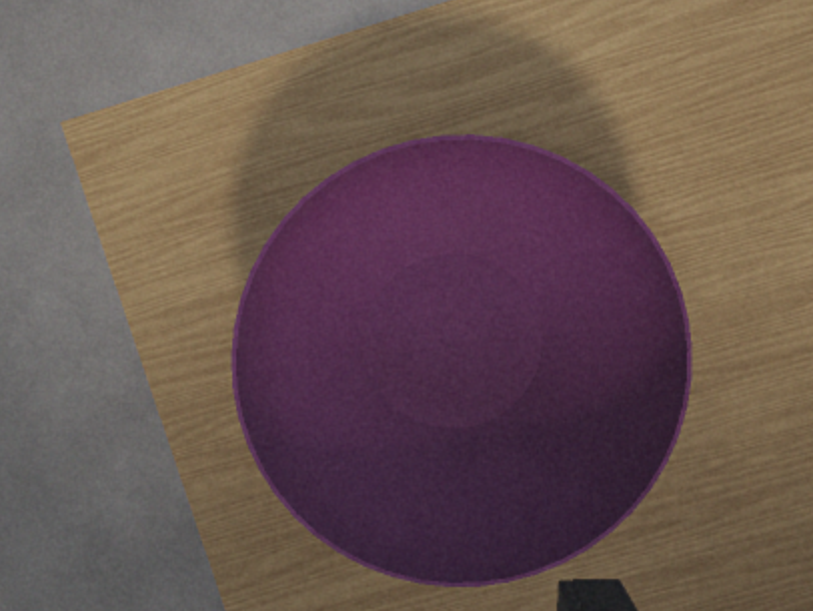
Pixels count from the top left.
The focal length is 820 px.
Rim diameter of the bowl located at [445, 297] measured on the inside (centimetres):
17.0cm
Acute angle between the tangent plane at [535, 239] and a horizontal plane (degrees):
34 degrees
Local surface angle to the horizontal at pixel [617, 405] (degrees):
46 degrees
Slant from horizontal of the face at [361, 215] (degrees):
43 degrees
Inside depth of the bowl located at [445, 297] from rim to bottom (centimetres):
5.5cm
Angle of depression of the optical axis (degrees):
82 degrees
